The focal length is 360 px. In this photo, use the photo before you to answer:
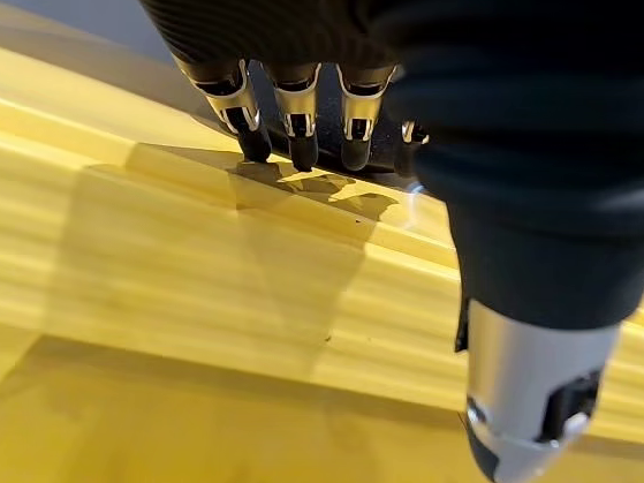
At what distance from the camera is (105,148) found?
0.086m

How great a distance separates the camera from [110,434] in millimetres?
91

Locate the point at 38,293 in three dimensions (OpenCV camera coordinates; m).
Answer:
(-0.066, 0.012, 0.084)

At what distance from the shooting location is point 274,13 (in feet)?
0.231

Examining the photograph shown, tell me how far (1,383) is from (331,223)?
0.311ft

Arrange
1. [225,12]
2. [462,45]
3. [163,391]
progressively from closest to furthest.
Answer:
[462,45] → [225,12] → [163,391]

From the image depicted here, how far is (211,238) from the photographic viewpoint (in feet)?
0.282

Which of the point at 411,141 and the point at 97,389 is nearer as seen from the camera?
the point at 97,389

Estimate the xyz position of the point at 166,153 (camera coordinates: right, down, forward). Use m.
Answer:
(-0.038, -0.022, 0.090)

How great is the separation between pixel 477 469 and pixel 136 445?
11.3cm

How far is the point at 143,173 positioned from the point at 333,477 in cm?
10.0

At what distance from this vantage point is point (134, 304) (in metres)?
0.088

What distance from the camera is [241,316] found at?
94 millimetres

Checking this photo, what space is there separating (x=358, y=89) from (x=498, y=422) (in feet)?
0.380

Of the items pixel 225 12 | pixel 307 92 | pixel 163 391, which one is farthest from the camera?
pixel 307 92

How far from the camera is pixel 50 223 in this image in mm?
79

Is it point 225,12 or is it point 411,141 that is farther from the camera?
point 411,141

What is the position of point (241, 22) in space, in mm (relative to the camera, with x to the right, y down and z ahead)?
(-16, -44, 75)

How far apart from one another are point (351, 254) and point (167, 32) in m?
0.068

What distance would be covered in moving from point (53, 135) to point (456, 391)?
0.130 metres

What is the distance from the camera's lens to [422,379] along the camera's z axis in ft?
0.361

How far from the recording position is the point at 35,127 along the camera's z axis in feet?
0.268

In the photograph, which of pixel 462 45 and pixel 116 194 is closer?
pixel 462 45
